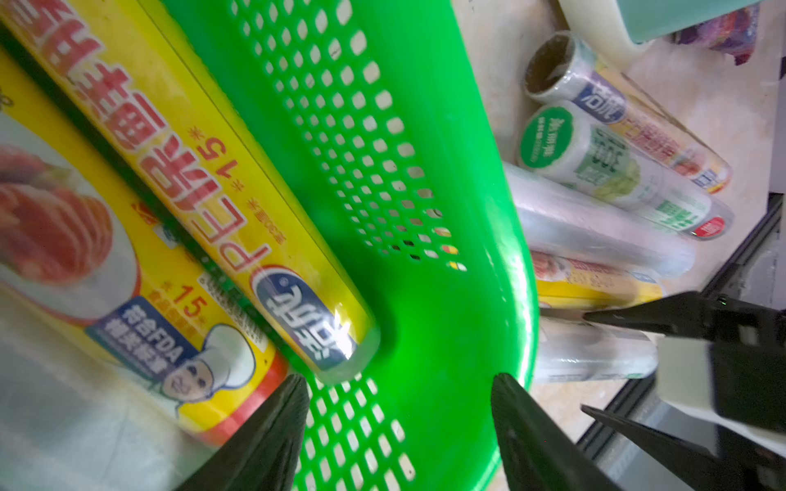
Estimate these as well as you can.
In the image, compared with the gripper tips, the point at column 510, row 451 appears lower.
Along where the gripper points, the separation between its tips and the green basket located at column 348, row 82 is 4 centimetres.
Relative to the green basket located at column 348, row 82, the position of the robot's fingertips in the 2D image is lower.
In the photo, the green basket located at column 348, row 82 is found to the left of the gripper.
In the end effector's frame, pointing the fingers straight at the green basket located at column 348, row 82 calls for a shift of 2 centimetres to the left and 9 centimetres up.
